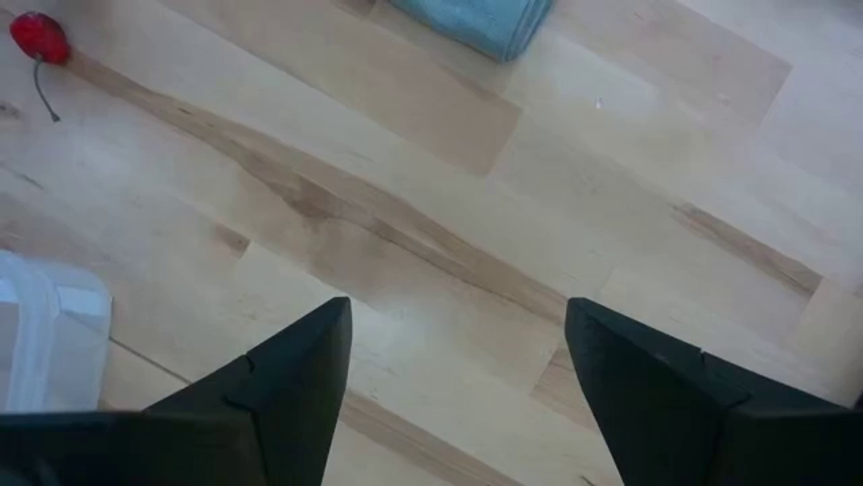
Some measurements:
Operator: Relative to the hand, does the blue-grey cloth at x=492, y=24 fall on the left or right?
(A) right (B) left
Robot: A
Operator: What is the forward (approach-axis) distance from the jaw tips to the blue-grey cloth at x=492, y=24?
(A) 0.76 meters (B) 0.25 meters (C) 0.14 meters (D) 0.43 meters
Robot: C
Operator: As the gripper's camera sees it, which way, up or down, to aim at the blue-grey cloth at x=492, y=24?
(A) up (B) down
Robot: A
